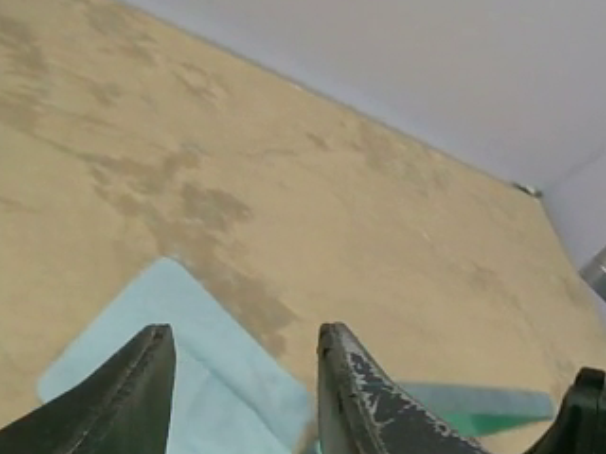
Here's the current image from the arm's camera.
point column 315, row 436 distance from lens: 44.6 cm
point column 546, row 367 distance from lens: 69.2 cm
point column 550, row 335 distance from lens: 73.9 cm
